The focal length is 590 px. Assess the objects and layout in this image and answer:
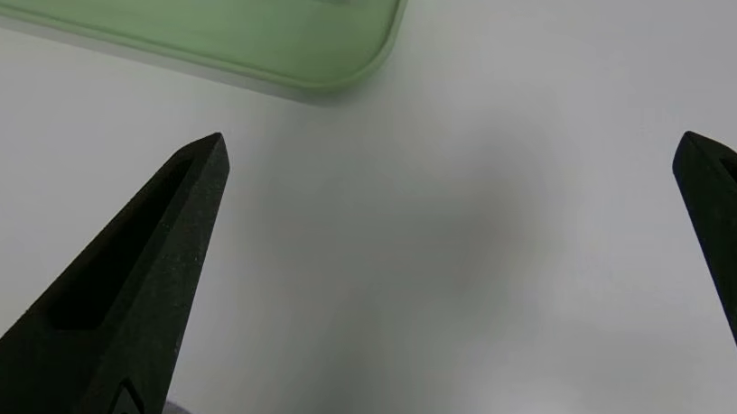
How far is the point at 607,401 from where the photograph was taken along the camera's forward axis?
231 mm

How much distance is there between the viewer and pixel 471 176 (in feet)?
0.825

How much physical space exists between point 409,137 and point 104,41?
6.06 inches

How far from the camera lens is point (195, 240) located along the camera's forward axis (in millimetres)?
104

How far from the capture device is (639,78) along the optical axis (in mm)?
249

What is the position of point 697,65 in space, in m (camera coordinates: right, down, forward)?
(0.145, -0.062, 0.246)

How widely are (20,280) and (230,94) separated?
125 millimetres

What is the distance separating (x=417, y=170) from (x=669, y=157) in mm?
108

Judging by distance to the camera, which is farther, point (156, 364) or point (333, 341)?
point (333, 341)

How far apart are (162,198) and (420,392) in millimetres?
171

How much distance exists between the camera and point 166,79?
0.276 meters

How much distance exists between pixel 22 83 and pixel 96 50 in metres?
0.039

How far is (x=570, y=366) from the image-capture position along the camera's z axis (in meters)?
0.235

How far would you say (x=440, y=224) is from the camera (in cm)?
25.0

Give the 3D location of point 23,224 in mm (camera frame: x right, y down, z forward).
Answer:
(-156, 7, 274)

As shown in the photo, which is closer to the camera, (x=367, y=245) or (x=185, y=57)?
(x=367, y=245)

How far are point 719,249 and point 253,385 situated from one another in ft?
0.650

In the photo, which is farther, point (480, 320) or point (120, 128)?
point (120, 128)

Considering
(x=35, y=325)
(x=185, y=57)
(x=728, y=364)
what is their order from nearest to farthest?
(x=35, y=325)
(x=728, y=364)
(x=185, y=57)

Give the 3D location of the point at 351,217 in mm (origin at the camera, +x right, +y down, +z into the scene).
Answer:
(-7, 4, 255)

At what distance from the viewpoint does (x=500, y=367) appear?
0.782ft

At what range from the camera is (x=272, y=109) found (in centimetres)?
26.7

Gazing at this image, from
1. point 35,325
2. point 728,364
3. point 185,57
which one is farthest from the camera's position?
point 185,57
